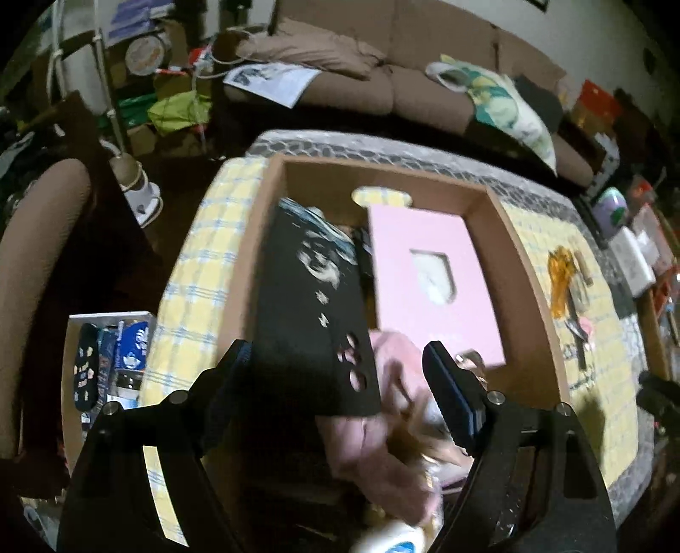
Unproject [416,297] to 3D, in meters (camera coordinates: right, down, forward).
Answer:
(0.064, 0.020, 0.208)

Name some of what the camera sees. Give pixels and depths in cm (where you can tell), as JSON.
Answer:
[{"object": "pale window", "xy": [429, 277]}, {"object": "open brown cardboard box", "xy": [523, 272], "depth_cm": 18.4}, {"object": "crumpled pink cloth", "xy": [383, 447], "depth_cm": 11.8}]

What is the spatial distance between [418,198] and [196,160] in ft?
3.655

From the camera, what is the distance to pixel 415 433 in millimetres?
125

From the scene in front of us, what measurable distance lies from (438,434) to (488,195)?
22.9 centimetres

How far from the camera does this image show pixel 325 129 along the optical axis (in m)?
0.840

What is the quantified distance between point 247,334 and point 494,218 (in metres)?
0.242

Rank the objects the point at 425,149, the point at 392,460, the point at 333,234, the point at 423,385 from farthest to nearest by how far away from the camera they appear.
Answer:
the point at 425,149 > the point at 333,234 > the point at 423,385 > the point at 392,460

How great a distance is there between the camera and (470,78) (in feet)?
2.676

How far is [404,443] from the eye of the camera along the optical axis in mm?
124

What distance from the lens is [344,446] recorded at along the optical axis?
0.116 metres

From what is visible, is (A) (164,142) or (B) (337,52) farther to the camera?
(A) (164,142)

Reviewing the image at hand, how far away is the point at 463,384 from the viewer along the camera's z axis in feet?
0.248

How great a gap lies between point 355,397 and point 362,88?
912 mm

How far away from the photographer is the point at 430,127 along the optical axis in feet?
2.630

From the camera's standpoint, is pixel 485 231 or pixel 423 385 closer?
pixel 423 385

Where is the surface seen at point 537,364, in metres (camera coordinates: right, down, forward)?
(0.157, 0.071, 0.153)

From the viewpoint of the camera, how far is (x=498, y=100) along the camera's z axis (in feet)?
2.186
